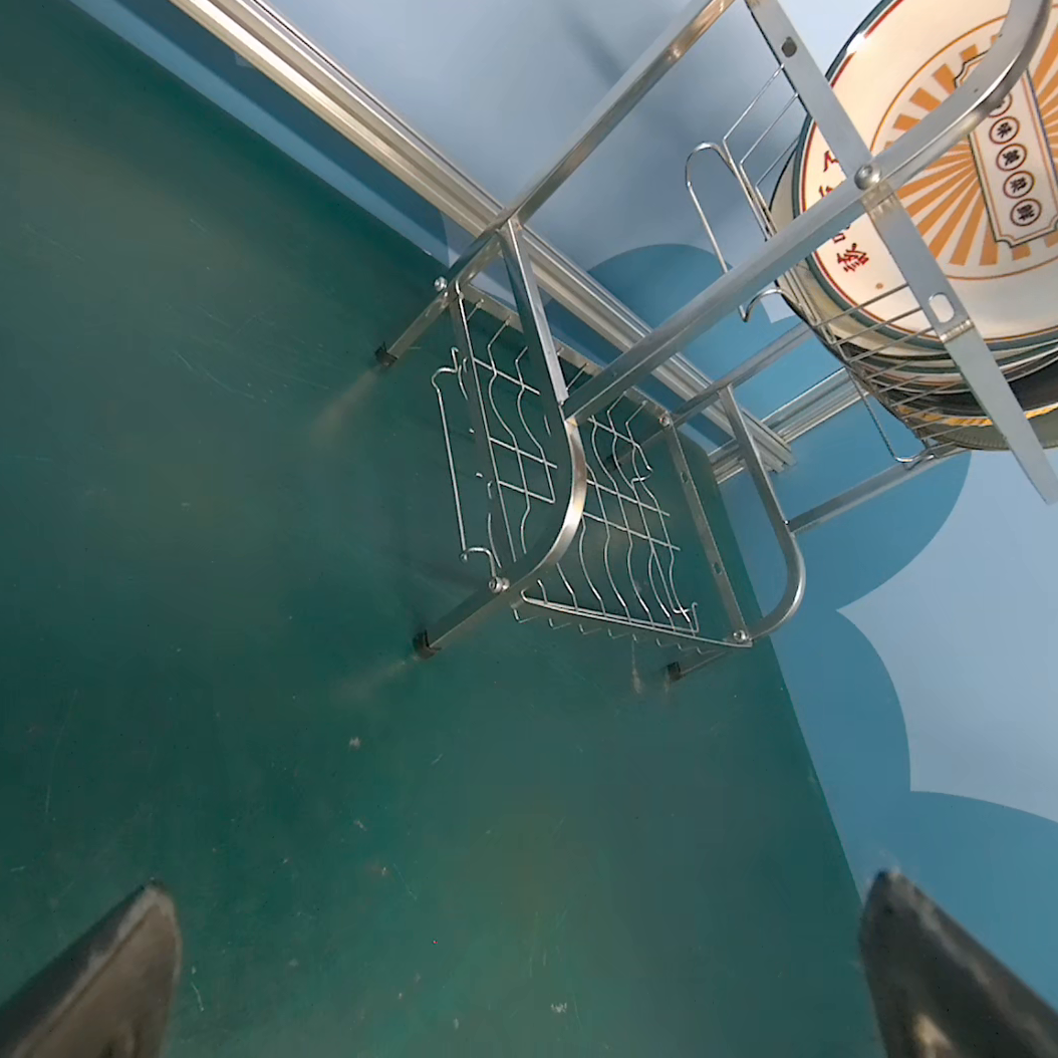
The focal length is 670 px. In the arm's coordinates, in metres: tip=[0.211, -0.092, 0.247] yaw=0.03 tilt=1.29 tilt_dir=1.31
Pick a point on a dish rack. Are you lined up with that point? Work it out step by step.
Dish rack: at (564, 512)
Spot straight below the gripper: (17, 1039)
Offset right in the image ≈ 0.133 m
Offset up in the image ≈ 0.204 m
Image right, in the arm's axes = (cos(yaw), sin(yaw)) = (cos(0.03), sin(0.03)) = (1.000, 0.030)
Image up, in the arm's axes = (-sin(yaw), cos(yaw)) = (-0.030, 1.000)
Move = offset right × image right + offset up × image up = 0.133 × (1.000, 0.030) + 0.204 × (-0.030, 1.000) = (0.127, 0.208) m
Target = tip + move = (0.211, -0.092) + (0.127, 0.208) = (0.338, 0.116) m
Distance to move = √(0.127² + 0.208²) = 0.244 m
Lined up (within 0.02 m)? 0.244 ≥ 0.02, so no
